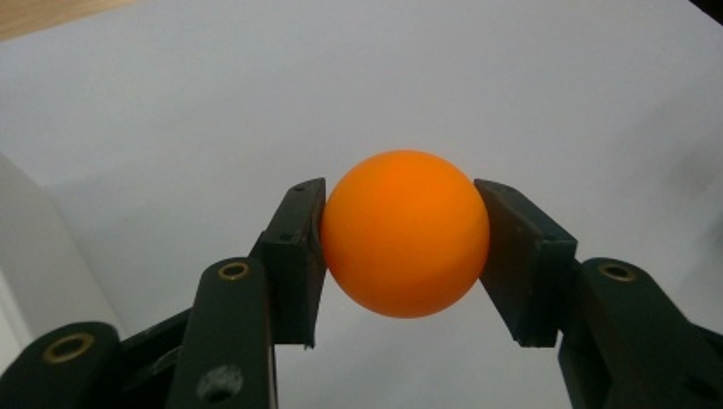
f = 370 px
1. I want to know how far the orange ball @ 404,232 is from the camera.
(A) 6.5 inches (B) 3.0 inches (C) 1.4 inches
B
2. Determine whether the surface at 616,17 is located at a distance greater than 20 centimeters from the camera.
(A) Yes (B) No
A
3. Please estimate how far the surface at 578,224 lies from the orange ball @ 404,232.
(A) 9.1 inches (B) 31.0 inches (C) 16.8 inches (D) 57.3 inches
A
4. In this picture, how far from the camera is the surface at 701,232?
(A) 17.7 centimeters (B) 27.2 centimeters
B
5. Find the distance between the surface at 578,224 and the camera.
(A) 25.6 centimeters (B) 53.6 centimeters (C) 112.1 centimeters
A
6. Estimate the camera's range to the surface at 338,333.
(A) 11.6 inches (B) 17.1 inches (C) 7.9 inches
C
